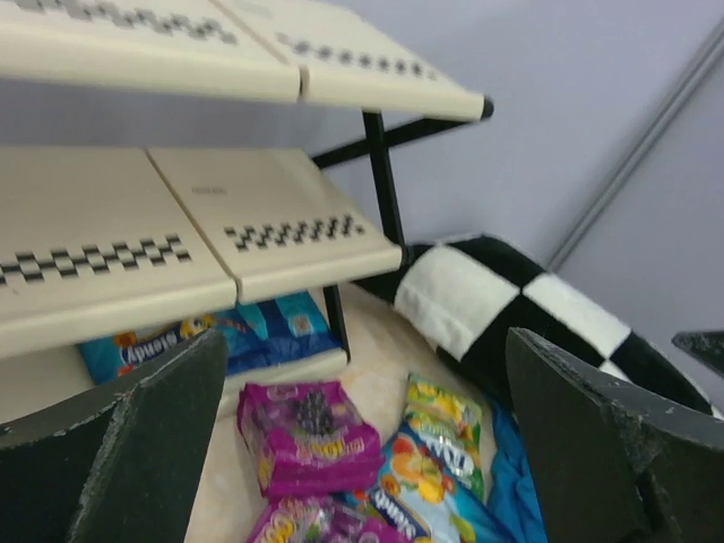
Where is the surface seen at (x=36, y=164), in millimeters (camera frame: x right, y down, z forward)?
(-325, -107, 486)

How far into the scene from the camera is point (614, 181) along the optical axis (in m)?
1.018

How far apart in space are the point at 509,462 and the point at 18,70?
2.344 ft

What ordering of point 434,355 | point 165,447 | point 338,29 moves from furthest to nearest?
1. point 434,355
2. point 338,29
3. point 165,447

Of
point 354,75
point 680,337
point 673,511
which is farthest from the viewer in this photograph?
point 680,337

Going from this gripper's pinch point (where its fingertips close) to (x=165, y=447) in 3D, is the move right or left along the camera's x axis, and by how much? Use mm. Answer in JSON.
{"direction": "left", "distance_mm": 41}

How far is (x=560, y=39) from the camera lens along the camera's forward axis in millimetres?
795

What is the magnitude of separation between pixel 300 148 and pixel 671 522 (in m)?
0.715

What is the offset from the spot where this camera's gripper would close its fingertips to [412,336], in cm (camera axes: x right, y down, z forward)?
(8.8, 9.6, 71.8)

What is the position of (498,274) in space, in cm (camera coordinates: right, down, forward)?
(21.3, 0.4, 76.4)

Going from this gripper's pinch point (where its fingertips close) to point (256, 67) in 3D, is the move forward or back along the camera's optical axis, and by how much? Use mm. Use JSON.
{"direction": "forward", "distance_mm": 173}

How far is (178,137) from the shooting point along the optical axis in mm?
714

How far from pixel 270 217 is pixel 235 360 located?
0.187 m

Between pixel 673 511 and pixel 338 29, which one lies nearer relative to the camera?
pixel 673 511

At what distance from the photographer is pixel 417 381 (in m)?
0.746

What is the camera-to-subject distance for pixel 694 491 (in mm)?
63

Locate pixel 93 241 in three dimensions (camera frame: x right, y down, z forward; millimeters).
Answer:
(-240, -27, 436)

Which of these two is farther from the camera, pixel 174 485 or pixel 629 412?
pixel 174 485

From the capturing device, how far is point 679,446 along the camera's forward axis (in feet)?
0.215

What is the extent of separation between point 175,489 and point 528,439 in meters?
0.085

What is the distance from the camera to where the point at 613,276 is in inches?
40.22

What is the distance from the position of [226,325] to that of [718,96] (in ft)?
3.053

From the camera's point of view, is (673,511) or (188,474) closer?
(673,511)

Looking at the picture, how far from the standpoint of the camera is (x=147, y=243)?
460 mm

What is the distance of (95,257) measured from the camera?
1.387ft

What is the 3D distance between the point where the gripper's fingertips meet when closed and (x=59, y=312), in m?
0.312

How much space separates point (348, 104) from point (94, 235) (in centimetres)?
25.9
